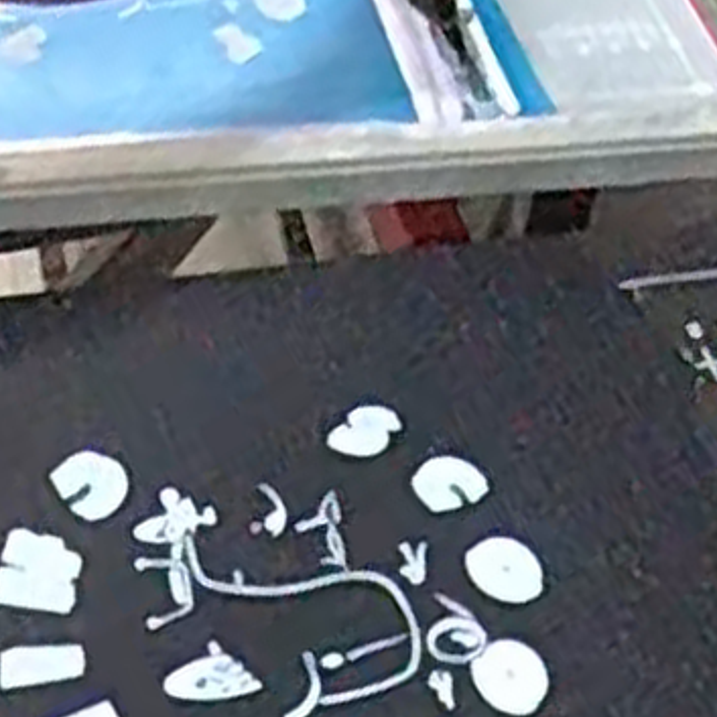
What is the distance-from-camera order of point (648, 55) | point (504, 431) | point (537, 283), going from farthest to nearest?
1. point (648, 55)
2. point (537, 283)
3. point (504, 431)

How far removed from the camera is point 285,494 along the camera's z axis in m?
0.72

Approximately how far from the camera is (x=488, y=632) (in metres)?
0.69

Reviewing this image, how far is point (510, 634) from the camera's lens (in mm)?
689

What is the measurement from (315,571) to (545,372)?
0.18 metres

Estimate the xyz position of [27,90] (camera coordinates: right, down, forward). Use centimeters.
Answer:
(-19.6, -15.9, 90.7)

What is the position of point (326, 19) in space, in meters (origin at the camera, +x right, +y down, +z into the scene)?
(-0.021, -0.211, 0.969)

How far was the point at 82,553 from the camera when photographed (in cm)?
69.5

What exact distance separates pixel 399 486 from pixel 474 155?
0.23 meters

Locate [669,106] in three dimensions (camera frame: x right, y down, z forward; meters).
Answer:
(0.180, -0.147, 0.916)

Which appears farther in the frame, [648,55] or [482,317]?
[648,55]

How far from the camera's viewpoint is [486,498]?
0.74 meters

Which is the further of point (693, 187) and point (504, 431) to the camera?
point (693, 187)

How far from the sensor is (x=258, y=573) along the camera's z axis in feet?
2.29

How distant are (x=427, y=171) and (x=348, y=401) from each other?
170mm

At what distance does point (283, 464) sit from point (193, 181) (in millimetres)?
188

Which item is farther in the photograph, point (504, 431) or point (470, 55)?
point (470, 55)

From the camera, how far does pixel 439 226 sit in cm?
85.8

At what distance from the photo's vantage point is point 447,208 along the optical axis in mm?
866

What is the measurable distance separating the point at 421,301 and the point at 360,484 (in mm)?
127

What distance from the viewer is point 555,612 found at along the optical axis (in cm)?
69.9

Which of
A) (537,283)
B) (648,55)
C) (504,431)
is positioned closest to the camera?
(504,431)

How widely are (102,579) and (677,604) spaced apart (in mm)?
259
